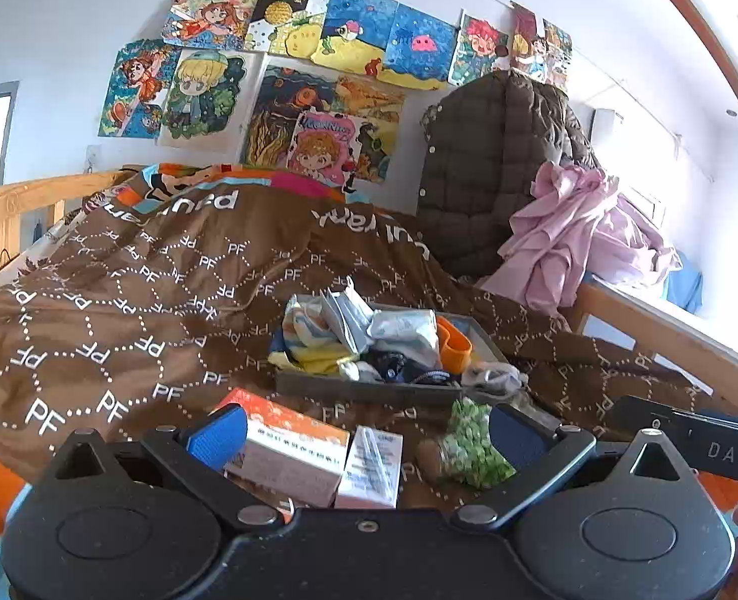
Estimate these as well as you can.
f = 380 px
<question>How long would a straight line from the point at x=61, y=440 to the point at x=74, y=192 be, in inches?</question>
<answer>28.3</answer>
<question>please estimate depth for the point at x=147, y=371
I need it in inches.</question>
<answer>14.0</answer>
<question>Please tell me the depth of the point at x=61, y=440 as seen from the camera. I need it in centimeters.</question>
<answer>22.2</answer>
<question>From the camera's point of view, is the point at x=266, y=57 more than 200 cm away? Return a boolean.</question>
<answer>False</answer>
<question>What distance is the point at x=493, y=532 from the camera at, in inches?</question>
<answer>2.1</answer>
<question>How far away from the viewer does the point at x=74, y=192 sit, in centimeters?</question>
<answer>65.7</answer>
